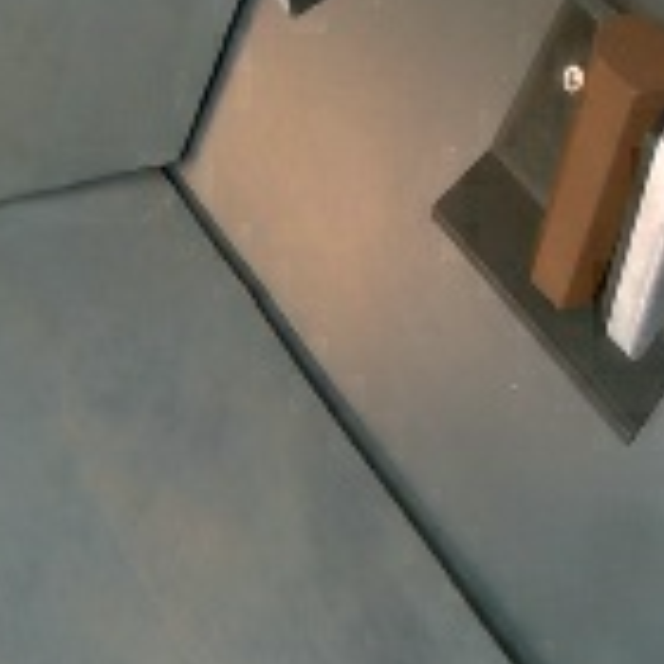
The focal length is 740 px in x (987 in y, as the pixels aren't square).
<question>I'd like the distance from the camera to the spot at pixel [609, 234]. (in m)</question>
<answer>0.289 m, roughly.</answer>
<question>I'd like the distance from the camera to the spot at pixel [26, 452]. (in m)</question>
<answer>0.445 m, roughly.</answer>
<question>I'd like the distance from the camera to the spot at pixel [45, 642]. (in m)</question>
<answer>0.411 m, roughly.</answer>
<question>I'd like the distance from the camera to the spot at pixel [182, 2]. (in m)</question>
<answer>0.441 m, roughly.</answer>
